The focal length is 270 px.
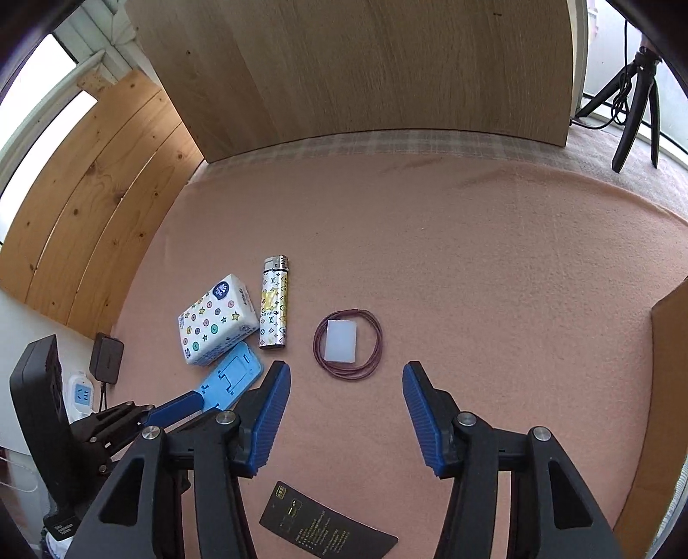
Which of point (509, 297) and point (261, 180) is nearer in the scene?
point (509, 297)

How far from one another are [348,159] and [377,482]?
12.00 inches

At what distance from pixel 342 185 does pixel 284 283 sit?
0.119m

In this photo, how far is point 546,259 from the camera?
0.532ft

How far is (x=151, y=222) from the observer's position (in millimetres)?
354

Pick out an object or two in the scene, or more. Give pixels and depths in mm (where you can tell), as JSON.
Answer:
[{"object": "white translucent block", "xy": [341, 342], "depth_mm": 180}, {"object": "cardboard box", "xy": [662, 387]}, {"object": "maroon hair band", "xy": [376, 344]}, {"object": "patterned lighter", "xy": [274, 303], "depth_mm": 211}, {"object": "blue phone stand", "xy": [232, 376], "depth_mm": 203}, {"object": "black card", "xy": [327, 531]}]

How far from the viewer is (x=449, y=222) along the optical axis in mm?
201

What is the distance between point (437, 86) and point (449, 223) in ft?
0.547

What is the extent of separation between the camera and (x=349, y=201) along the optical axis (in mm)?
242

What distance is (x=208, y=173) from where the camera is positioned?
37.8 cm

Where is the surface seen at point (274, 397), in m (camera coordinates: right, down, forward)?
(-0.026, 0.037, 0.092)

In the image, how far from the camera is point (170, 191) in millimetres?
374

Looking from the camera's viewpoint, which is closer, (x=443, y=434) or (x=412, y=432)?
(x=443, y=434)

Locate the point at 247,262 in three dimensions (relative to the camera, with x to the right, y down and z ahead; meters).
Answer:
(-0.099, -0.037, 0.254)

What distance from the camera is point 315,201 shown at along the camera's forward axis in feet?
0.841

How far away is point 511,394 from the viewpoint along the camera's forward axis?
0.461 feet

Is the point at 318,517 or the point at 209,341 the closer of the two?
the point at 318,517

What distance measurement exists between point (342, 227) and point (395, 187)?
65 millimetres
